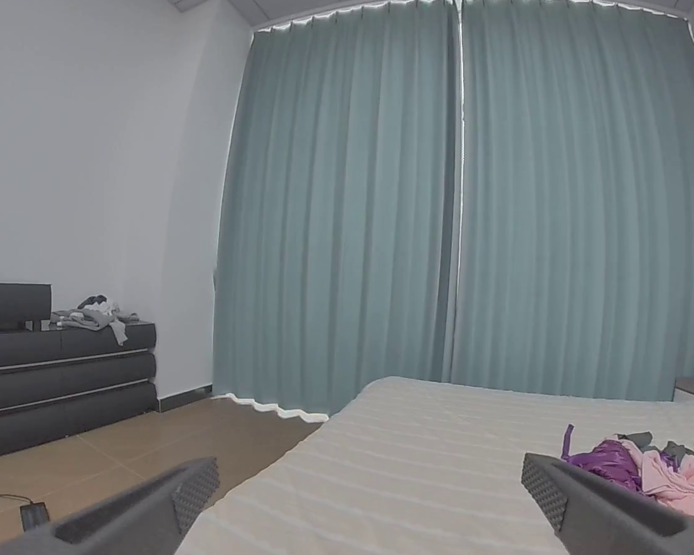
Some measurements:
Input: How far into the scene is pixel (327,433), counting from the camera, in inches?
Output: 32.8 inches.
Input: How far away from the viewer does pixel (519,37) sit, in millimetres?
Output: 1647 millimetres.
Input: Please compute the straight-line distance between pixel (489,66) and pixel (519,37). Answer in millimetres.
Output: 336 millimetres.
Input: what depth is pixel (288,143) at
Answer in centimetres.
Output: 211.9 centimetres.
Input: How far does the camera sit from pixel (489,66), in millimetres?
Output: 1699 millimetres.
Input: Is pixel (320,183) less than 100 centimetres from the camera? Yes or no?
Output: No.
